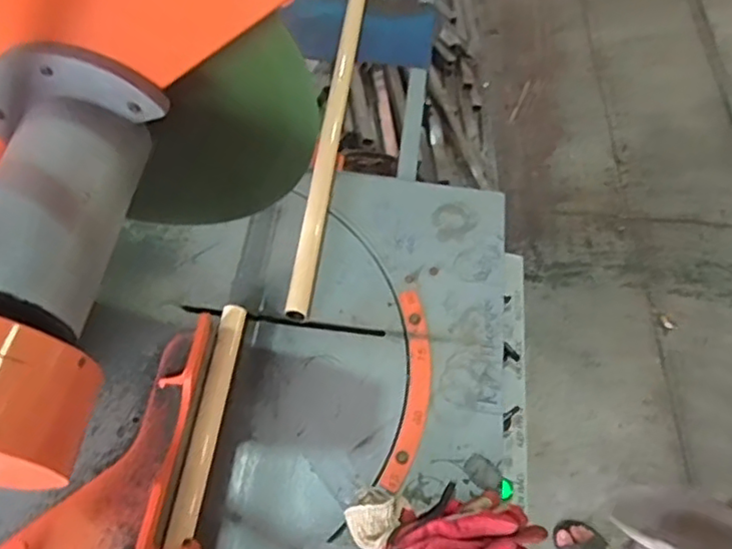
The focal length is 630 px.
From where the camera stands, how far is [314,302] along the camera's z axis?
0.800 m

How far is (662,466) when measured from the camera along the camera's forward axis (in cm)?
145.2

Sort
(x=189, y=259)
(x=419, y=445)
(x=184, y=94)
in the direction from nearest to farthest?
(x=184, y=94)
(x=419, y=445)
(x=189, y=259)

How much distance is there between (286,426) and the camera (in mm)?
706

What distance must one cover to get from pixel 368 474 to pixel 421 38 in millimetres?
755

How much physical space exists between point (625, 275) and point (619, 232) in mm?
144

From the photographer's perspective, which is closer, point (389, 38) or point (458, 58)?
point (389, 38)

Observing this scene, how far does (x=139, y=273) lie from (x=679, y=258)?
1512 millimetres

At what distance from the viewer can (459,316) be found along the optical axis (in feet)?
2.582

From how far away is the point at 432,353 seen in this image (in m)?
0.758

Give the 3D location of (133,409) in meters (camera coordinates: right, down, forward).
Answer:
(-0.267, 0.155, 0.711)

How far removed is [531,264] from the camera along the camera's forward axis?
5.638 ft

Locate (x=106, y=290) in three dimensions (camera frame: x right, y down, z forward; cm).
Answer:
(-32.5, 2.0, 78.2)

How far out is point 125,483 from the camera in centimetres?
65.4

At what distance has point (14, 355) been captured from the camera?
31.4 cm

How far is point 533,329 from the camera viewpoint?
1595mm

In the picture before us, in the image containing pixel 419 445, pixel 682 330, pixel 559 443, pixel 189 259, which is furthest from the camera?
pixel 682 330

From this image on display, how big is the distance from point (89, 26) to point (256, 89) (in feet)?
0.385

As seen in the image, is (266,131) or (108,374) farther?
(108,374)

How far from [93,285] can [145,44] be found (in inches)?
6.24

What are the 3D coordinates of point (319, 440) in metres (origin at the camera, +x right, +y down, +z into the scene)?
(-0.052, 0.186, 0.694)

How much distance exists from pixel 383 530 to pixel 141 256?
465 mm

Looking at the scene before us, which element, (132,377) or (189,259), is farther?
(189,259)
